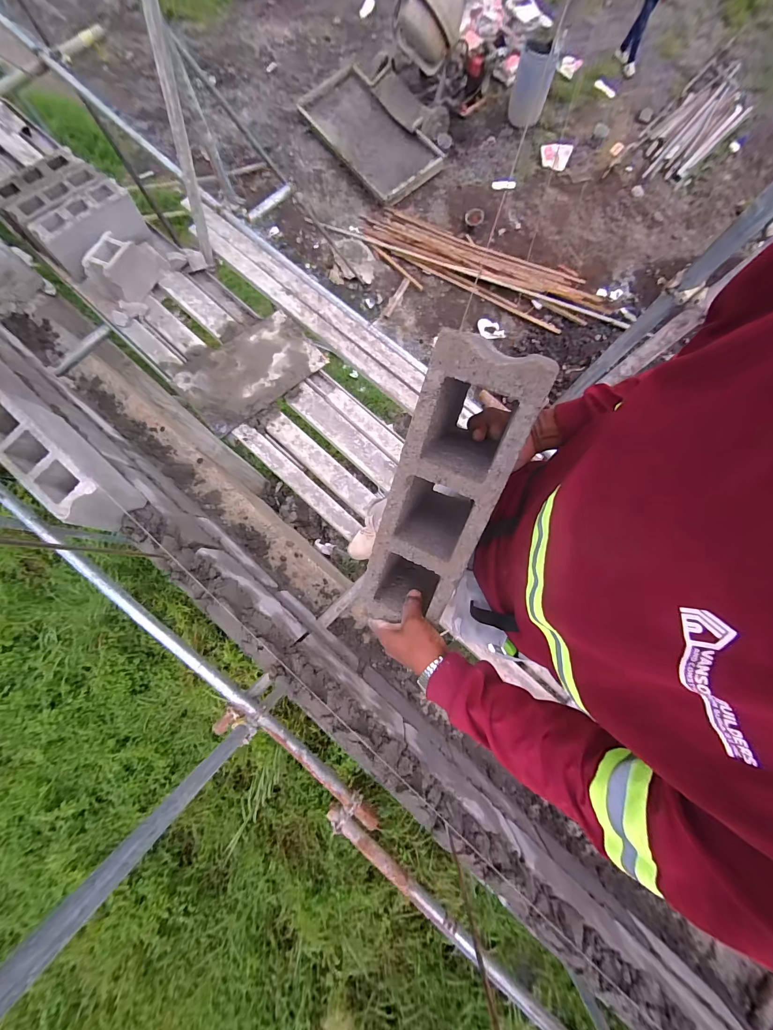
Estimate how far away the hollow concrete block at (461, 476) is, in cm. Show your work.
Endpoints: (481, 336), (387, 621)
Physical size ≈ 41.4 cm
Size in pixels = √((481 − 387)² + (621 − 336)²) = 300 px
Focal length ≈ 360 px
Distance from the camera = focal length × physical size ÷ size in pixels = 360 × 41.4 ÷ 300 = 49.7 cm
